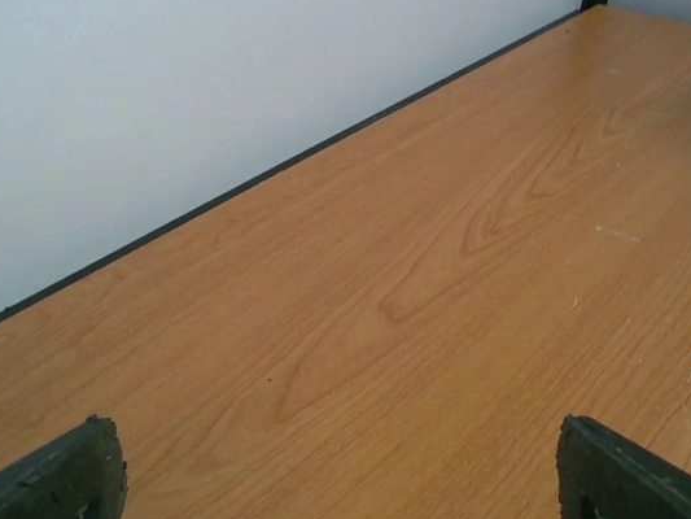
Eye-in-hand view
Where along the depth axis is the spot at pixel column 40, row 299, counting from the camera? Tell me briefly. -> About 409 millimeters from the camera.
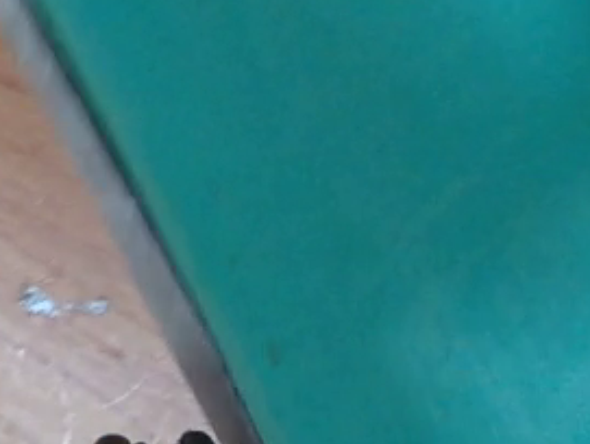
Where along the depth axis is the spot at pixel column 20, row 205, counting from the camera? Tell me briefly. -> About 129 millimeters from the camera.
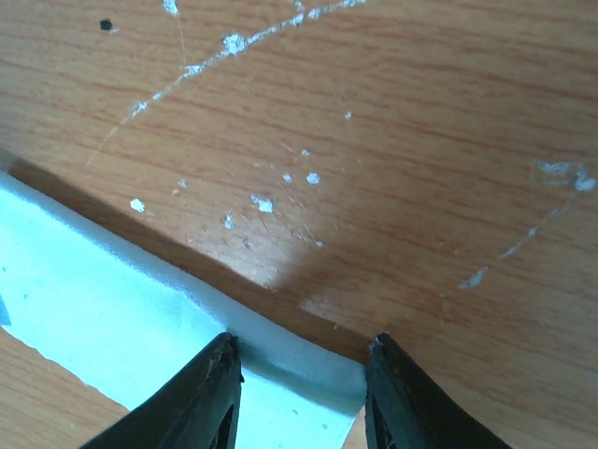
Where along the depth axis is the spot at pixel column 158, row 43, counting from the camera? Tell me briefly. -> About 96 millimeters from the camera.
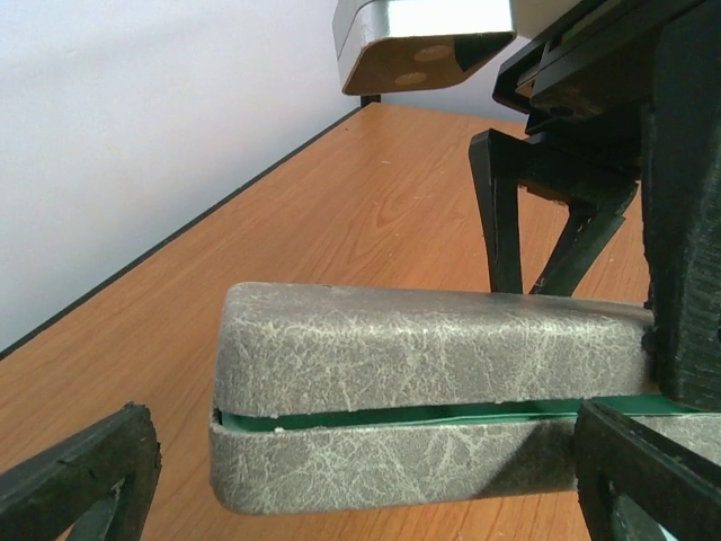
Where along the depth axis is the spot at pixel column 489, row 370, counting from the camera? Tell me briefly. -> About 86 millimeters from the camera.
